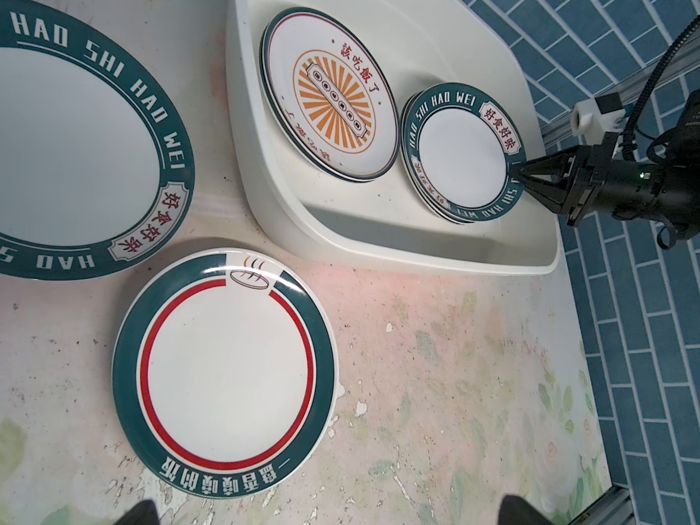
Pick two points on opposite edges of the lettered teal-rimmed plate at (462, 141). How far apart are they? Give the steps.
Physical span ~ 18.0 cm
Opposite edges: (417, 96), (511, 208)
Apparent span = sqrt((511 - 417)**2 + (208 - 96)**2) = 146 px
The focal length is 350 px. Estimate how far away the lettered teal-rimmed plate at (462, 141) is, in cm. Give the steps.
Depth = focal length * physical span / apparent span = 350 * 18.0 / 146 = 43.2 cm
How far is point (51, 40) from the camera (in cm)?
24.3
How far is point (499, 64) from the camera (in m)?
0.50
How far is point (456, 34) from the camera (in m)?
0.47
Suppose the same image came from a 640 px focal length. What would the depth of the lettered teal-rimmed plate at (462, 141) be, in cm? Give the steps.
Depth = focal length * physical span / apparent span = 640 * 18.0 / 146 = 78.9 cm
